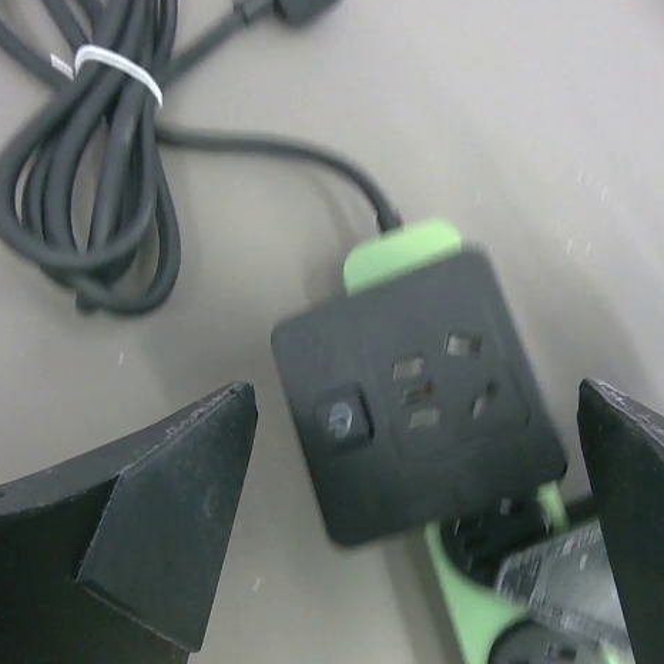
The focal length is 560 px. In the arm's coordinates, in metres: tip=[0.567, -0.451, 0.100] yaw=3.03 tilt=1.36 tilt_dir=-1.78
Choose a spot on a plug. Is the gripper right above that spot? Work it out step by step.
Plug: pixel (299, 0)
Where the gripper would land: (414, 394)
Gap right in the image: about -0.042 m
Gap up in the image: about 0.204 m
Image right, in the arm's axes = (cos(yaw), sin(yaw)) = (cos(3.03), sin(3.03)) = (-0.994, 0.111)
Image up, in the arm's axes = (-sin(yaw), cos(yaw)) = (-0.111, -0.994)
Move = gap right * image right + gap up * image up = -0.042 * (-0.994, 0.111) + 0.204 * (-0.111, -0.994) = (0.019, -0.207) m
New position = tip + move = (0.567, -0.451) + (0.019, -0.207) = (0.586, -0.658) m
Length of the move = sqrt(0.019^2 + (-0.207)^2) = 0.208 m
Lined up (within 0.02 m)? 0.208 >= 0.02, so no
